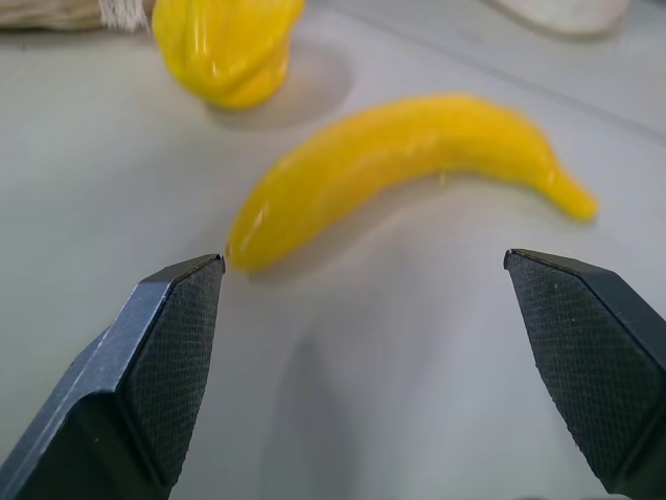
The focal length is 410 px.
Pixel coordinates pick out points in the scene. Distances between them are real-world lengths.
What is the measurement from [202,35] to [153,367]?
0.15m

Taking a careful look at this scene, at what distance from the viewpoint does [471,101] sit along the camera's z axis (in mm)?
179

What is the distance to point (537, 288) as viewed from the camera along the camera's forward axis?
8.9 cm

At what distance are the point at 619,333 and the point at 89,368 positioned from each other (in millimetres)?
80

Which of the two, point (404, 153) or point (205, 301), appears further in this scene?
point (404, 153)

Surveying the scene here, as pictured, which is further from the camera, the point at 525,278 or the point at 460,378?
the point at 460,378

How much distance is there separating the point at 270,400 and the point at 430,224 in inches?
3.68

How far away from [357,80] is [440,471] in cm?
20.2

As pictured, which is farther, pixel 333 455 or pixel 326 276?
pixel 326 276

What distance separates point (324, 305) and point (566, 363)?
7.9 cm

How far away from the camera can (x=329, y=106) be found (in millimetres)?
218

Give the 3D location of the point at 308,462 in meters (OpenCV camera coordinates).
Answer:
(-0.006, 0.056, 0.109)

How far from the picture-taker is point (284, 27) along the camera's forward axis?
0.615ft

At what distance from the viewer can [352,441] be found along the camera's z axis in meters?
0.12

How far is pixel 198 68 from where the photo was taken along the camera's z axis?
0.573 ft

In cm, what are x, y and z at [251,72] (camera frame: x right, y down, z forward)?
(-3.6, -7.8, 18.2)

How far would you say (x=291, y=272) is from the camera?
149 mm

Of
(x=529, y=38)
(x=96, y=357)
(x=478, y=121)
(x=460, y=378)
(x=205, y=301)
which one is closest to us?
(x=96, y=357)

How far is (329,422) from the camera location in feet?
0.39

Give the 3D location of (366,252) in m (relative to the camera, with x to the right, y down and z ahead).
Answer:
(0.013, 0.001, 0.158)

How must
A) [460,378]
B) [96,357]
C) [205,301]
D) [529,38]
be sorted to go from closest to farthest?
[96,357]
[205,301]
[460,378]
[529,38]

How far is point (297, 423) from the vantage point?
0.12 meters

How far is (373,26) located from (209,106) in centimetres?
14.7
